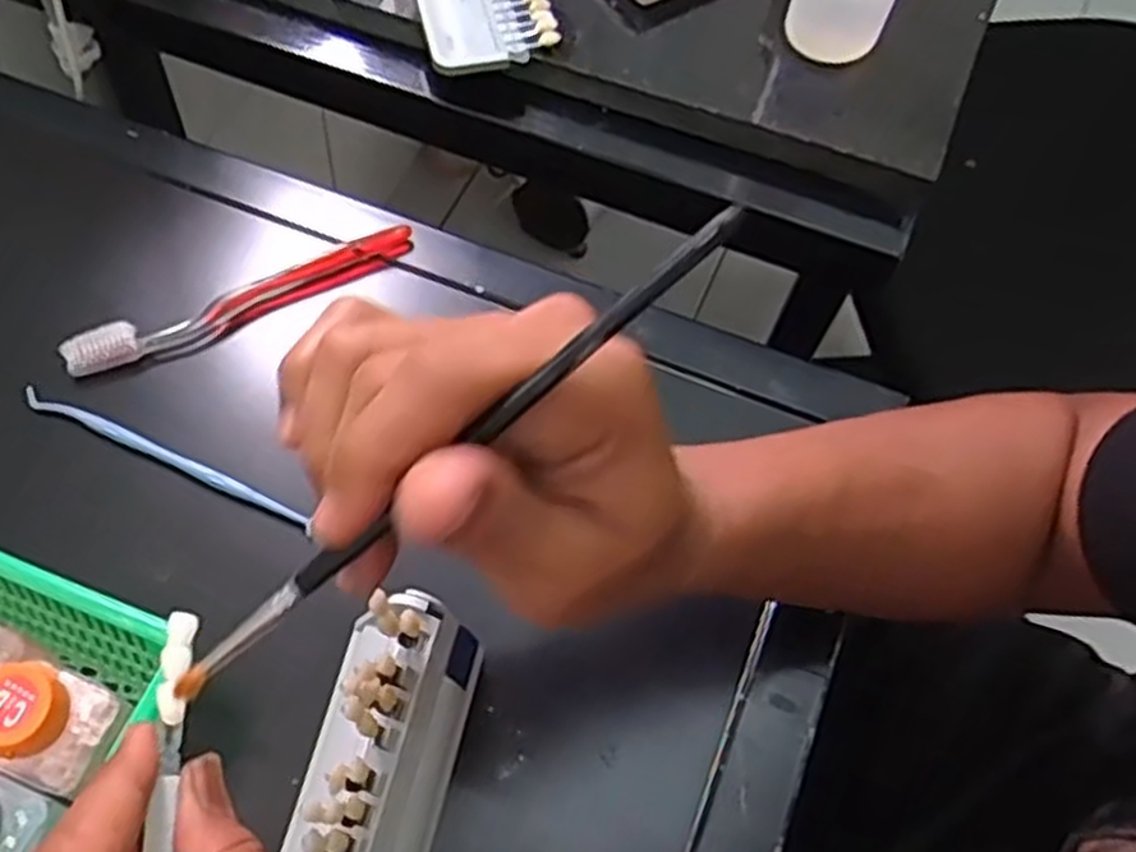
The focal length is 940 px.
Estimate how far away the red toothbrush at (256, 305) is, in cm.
49.0
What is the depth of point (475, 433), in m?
0.222
